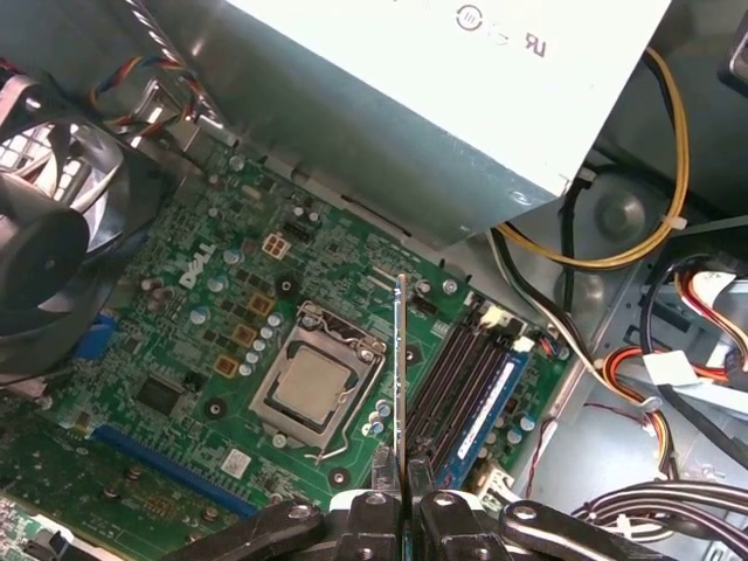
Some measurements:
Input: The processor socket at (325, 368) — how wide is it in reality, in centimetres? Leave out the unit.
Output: 5
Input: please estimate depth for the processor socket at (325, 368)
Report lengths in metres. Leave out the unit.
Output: 0.24
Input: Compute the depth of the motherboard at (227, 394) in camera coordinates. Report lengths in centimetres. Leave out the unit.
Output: 25
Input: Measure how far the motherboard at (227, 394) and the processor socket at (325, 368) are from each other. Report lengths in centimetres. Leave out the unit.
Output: 5
